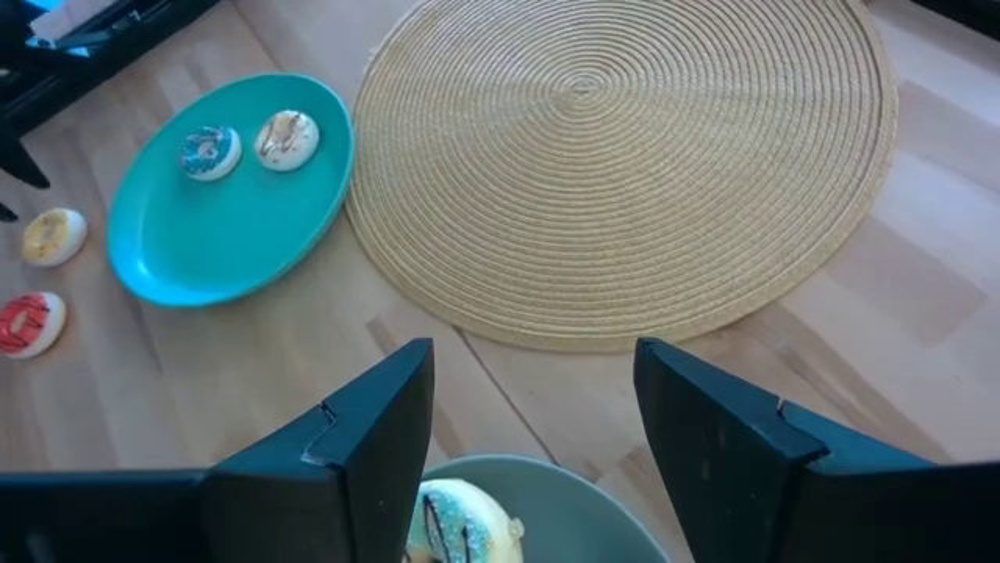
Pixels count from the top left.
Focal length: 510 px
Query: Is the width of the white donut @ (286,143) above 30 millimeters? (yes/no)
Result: Yes
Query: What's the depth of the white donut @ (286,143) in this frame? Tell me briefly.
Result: The white donut @ (286,143) lies at roughly 37.9 centimeters from the camera.
